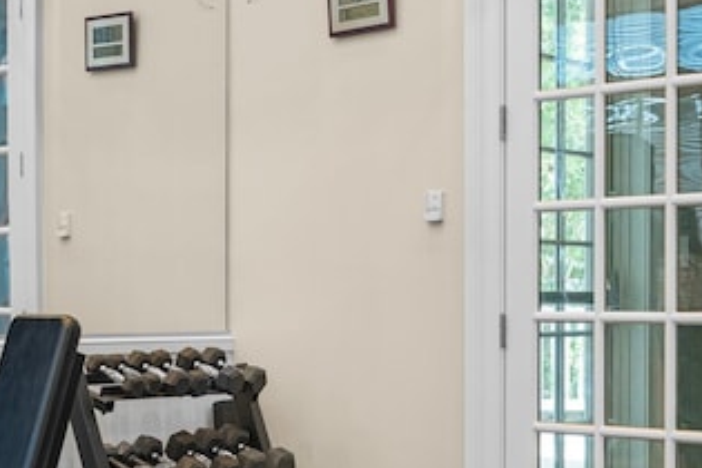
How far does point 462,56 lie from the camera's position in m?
5.00

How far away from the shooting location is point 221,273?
18.6 ft

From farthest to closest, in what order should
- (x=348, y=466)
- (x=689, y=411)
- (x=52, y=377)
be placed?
(x=348, y=466) > (x=689, y=411) > (x=52, y=377)

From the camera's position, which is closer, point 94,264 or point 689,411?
point 689,411

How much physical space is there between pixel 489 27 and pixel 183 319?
5.23 ft

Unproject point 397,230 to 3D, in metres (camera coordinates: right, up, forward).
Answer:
(0.16, 0.01, 5.13)

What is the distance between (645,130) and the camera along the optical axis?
15.1ft

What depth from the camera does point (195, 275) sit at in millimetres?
5669

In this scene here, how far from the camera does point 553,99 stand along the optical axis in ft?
15.8

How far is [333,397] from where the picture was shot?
208 inches

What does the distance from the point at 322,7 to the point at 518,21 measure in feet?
2.75

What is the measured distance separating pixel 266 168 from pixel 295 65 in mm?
388

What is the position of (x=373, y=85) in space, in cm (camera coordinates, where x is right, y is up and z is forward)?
(7, 51, 524)

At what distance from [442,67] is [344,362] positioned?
3.50 ft

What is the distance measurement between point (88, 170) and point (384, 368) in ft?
4.58

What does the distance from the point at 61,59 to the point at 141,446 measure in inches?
65.0

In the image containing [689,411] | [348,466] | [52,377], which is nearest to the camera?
[52,377]

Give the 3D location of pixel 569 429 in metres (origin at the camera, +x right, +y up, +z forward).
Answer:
(0.67, -0.60, 4.70)

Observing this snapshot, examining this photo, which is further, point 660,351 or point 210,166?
point 210,166

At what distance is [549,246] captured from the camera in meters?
4.80

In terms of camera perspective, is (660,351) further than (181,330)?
No

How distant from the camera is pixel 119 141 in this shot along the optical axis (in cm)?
577

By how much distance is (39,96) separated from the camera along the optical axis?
5.49 m
